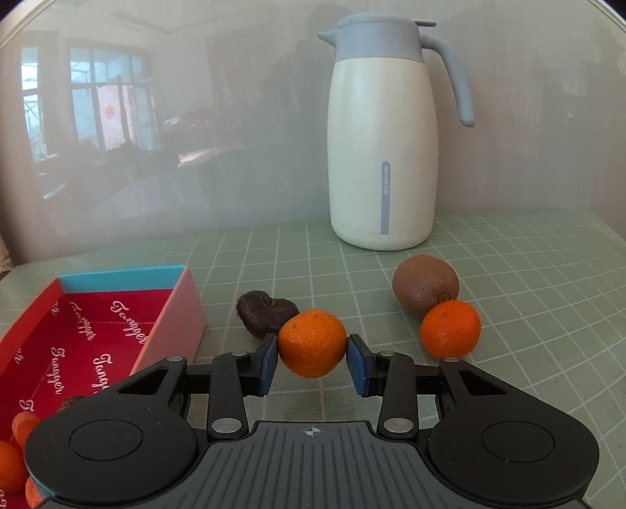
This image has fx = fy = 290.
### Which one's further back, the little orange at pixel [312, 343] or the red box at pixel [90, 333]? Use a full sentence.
As for the little orange at pixel [312, 343] and the red box at pixel [90, 333], the farther away is the red box.

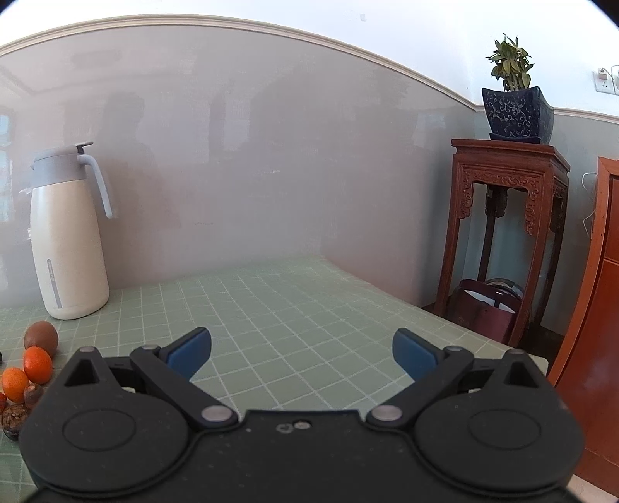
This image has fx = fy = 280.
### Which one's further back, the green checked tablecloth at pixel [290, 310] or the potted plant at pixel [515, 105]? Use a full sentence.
As for the green checked tablecloth at pixel [290, 310] and the potted plant at pixel [515, 105], the farther away is the potted plant.

